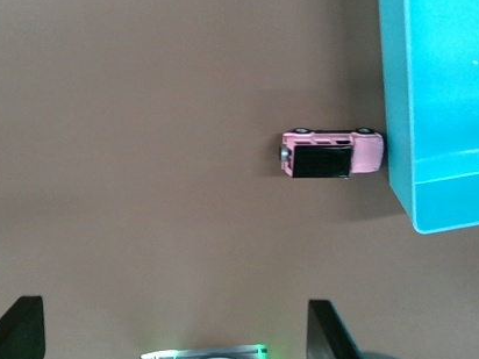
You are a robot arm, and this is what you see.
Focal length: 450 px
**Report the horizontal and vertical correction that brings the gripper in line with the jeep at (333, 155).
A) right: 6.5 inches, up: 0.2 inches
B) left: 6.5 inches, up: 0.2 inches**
A) right: 6.5 inches, up: 0.2 inches

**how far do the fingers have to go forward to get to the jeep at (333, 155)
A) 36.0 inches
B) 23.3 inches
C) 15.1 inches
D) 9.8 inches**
C) 15.1 inches

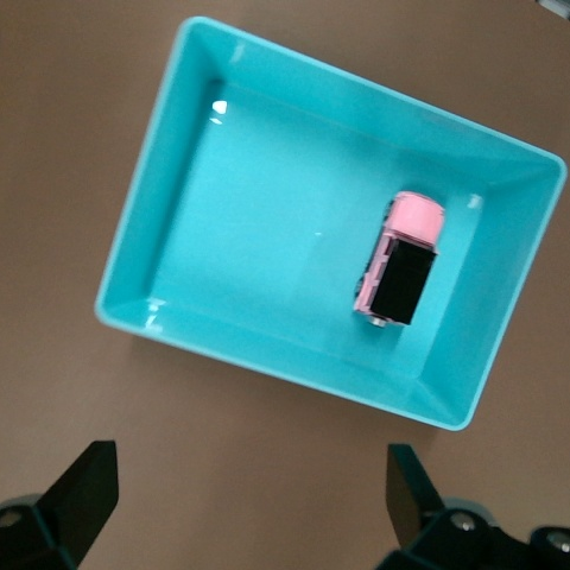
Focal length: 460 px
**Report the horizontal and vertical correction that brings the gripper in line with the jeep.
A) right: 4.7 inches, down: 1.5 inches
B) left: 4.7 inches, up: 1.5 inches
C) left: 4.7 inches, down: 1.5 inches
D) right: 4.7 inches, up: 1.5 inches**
D) right: 4.7 inches, up: 1.5 inches

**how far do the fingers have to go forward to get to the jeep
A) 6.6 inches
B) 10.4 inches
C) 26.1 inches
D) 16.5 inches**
B) 10.4 inches

